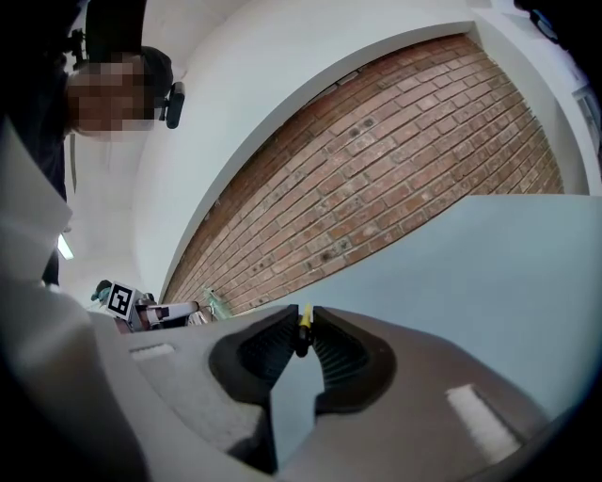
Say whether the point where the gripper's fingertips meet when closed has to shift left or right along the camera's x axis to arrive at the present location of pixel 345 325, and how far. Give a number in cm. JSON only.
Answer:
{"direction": "right", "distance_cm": 3.1}

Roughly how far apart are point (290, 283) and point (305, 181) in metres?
0.489

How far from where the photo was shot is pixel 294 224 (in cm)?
62.7

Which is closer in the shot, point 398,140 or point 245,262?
point 398,140

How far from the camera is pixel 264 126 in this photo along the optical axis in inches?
18.55

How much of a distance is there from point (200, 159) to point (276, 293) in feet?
2.704

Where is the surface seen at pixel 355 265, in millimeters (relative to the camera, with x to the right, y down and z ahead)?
(200, 107, 544)

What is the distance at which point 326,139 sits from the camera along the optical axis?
0.505 m

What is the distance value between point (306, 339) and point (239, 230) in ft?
2.496

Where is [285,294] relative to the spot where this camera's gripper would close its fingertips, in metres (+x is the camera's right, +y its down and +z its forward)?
(-0.094, 0.238, 0.618)

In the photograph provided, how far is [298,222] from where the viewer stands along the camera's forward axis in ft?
2.026

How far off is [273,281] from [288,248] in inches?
8.72

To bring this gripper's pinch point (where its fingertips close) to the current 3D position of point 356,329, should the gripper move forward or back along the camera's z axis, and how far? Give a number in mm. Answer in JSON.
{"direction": "back", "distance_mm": 38}

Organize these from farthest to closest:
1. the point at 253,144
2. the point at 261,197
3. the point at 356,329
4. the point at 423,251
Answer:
1. the point at 261,197
2. the point at 253,144
3. the point at 423,251
4. the point at 356,329

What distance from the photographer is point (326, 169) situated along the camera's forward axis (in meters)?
0.532

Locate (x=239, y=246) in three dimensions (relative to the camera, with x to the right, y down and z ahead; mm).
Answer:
(-372, 41, 775)

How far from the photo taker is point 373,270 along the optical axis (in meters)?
0.428

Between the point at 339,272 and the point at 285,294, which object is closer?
the point at 339,272

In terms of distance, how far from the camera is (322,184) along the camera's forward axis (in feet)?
1.806

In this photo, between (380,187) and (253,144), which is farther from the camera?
(253,144)

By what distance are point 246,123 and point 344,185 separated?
471mm

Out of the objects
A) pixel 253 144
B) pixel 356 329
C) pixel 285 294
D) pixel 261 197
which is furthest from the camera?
pixel 285 294

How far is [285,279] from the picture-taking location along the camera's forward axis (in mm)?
704

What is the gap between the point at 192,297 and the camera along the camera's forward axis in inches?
47.32

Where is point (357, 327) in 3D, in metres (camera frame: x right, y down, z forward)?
(0.030, 0.050, 0.072)

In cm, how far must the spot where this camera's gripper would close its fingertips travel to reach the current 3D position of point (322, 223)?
49.6

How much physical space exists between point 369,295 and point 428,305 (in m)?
0.155
